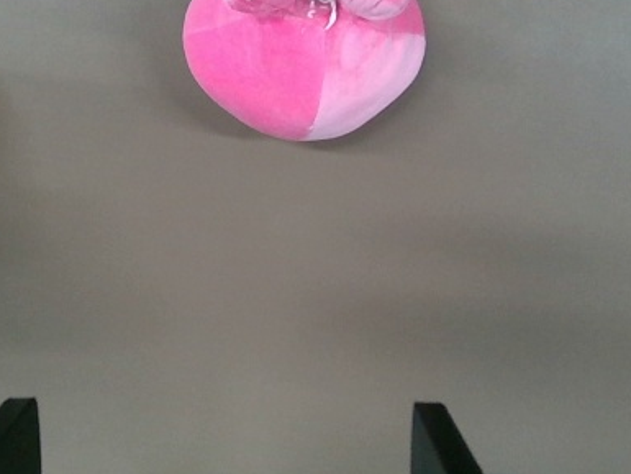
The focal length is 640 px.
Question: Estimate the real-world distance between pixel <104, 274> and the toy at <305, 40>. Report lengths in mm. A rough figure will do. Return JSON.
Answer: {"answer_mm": 325}

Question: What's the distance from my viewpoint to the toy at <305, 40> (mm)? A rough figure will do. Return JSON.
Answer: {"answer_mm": 410}

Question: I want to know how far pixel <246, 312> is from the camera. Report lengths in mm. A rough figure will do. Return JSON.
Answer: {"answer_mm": 626}

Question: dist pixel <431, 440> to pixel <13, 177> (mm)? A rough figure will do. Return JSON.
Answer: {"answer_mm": 544}

